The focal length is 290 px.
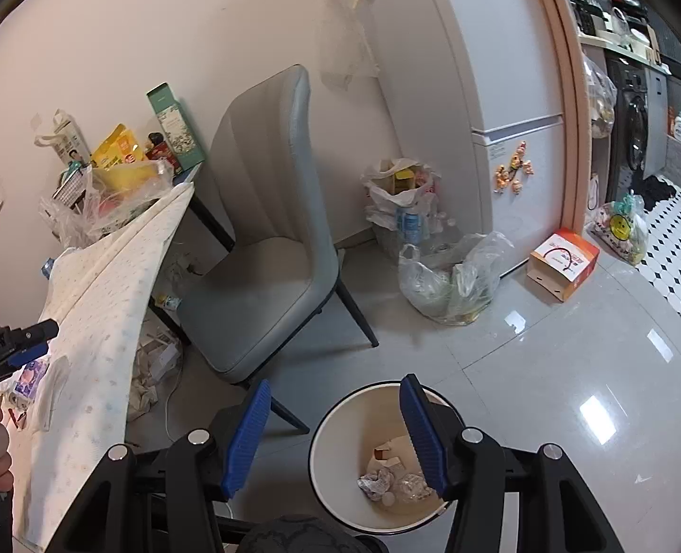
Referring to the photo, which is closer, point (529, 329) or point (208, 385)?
point (529, 329)

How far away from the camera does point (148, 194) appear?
1.675ft

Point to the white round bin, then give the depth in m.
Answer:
(333, 454), 0.437 m

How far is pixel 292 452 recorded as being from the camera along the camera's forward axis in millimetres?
780

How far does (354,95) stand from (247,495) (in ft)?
4.896

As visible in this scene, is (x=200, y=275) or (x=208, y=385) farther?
(x=200, y=275)

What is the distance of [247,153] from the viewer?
75.0 centimetres

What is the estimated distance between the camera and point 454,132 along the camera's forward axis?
0.761m

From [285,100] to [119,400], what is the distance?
0.568 m

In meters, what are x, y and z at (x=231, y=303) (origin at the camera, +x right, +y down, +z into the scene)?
(-0.276, 0.065, 0.700)

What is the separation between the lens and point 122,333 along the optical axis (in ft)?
0.782

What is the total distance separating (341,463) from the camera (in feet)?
1.492

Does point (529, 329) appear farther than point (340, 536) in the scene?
Yes

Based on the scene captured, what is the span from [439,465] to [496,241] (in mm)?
819

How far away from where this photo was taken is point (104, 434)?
155 millimetres

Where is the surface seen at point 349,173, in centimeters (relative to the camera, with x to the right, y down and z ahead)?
(3.9, -44.0, 118.5)

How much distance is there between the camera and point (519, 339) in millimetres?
811

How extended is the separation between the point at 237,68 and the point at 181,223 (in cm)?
69.6
